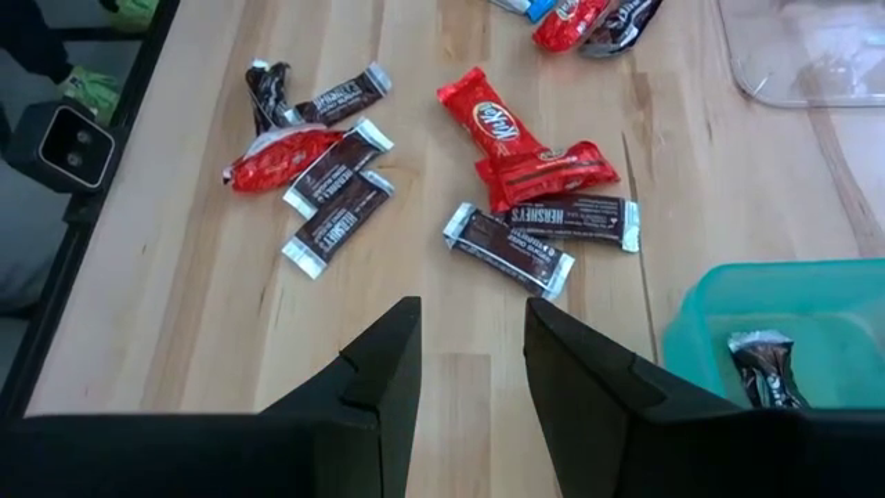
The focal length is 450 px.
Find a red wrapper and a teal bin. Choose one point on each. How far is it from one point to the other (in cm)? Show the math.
Red wrapper: at (468, 97), depth: about 30.1 cm
Teal bin: at (816, 302), depth: about 22.8 cm
Difference in the image plane: about 21.7 cm
Depth difference = 30.1 - 22.8 = 7.3 cm
Distance = sqrt(difference in the image plane^2 + depth difference^2) = sqrt(21.7^2 + 7.3^2) = 22.9 cm
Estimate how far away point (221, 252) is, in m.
0.291
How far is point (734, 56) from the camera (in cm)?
31.1
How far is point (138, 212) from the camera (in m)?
0.309
